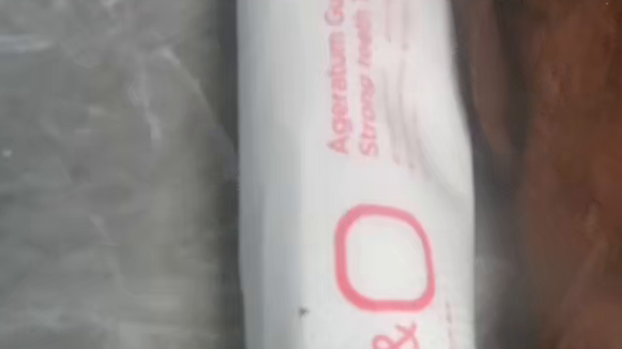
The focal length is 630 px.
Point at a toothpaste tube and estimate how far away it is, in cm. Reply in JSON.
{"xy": [355, 144], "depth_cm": 9.5}
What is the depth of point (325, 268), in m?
0.088
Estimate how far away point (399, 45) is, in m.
0.102
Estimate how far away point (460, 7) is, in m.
0.108
